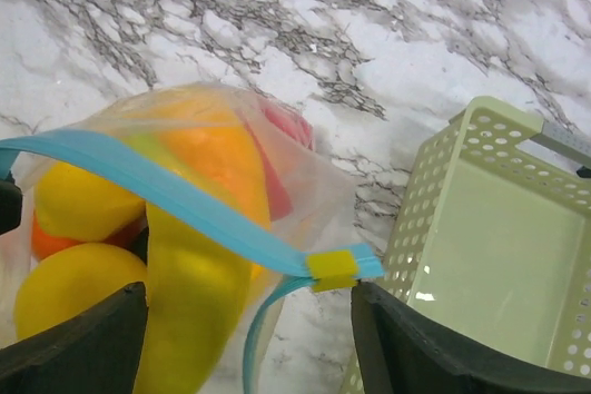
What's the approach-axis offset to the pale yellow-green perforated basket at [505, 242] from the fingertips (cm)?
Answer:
18.1
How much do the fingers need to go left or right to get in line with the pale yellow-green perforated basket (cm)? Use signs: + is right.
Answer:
+23.4
